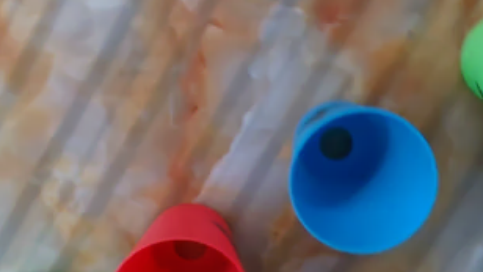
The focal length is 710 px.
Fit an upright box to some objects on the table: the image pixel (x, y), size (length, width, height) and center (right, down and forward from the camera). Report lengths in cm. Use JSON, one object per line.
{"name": "blue cup", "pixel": [363, 180], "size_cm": [7.5, 7.2, 8.7], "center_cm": [6.2, 1.5, 40.1]}

